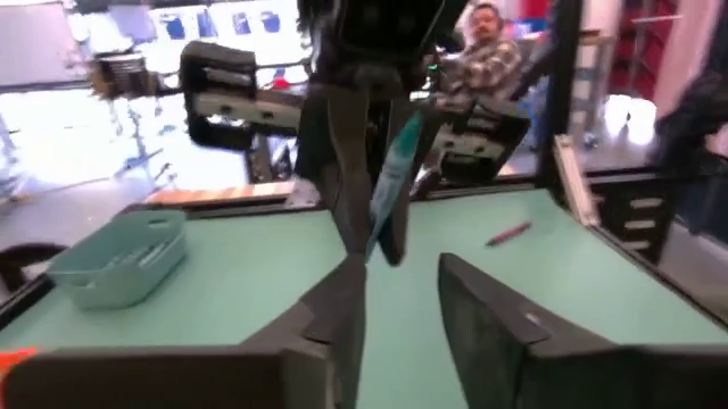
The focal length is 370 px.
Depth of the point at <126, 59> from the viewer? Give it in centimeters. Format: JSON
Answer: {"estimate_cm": 332.8}
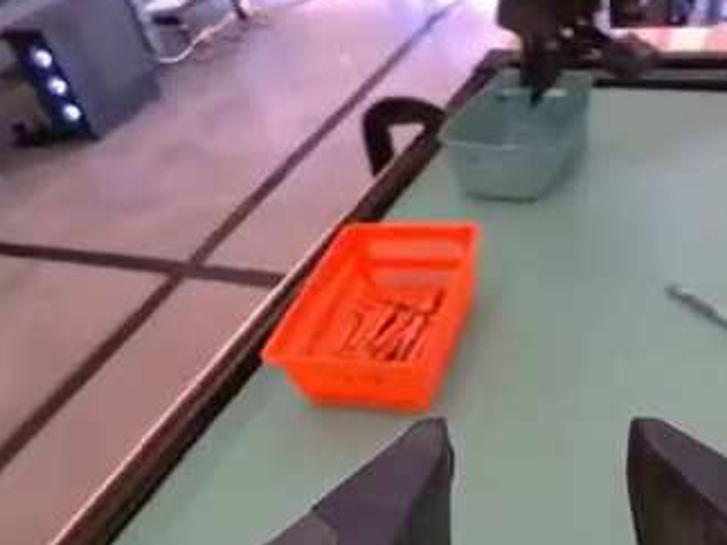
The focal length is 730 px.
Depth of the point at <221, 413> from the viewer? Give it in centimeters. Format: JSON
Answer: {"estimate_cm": 56.1}
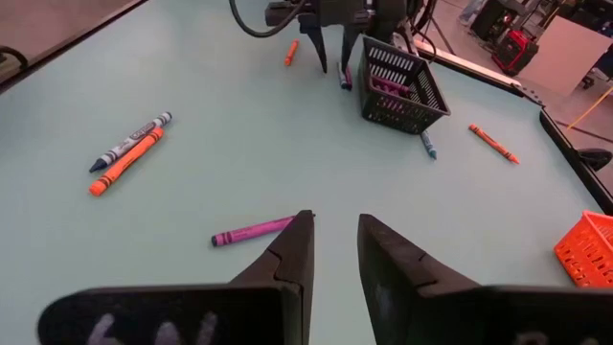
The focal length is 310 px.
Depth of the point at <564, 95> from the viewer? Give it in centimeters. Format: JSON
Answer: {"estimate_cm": 363.3}
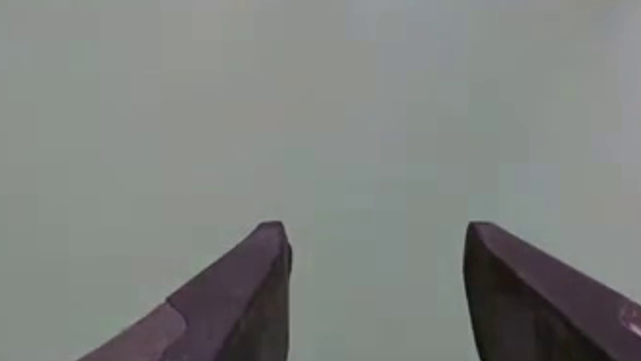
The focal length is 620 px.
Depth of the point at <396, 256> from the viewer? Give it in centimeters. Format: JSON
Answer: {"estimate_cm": 26.7}
